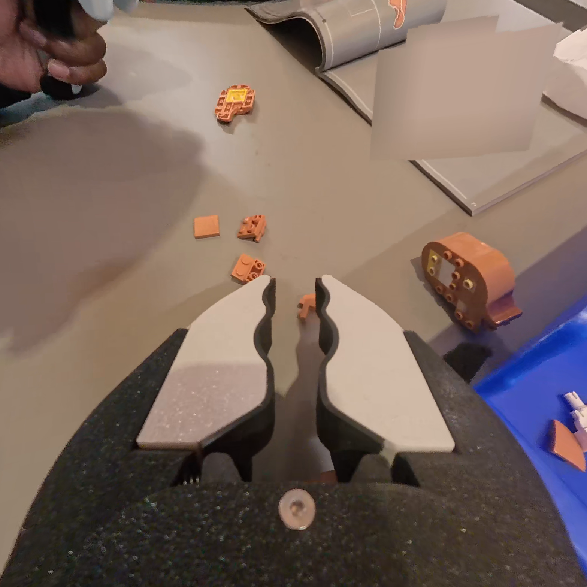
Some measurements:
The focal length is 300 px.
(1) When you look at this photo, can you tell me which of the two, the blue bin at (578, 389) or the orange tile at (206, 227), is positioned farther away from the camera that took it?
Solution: The orange tile.
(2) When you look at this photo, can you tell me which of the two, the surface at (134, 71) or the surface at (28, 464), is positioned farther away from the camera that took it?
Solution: The surface at (134, 71).
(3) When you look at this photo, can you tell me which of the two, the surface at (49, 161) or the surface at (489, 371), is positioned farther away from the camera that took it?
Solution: The surface at (49, 161).
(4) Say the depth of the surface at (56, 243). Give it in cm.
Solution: About 21 cm.
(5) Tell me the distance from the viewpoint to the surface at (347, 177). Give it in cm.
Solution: About 22 cm.
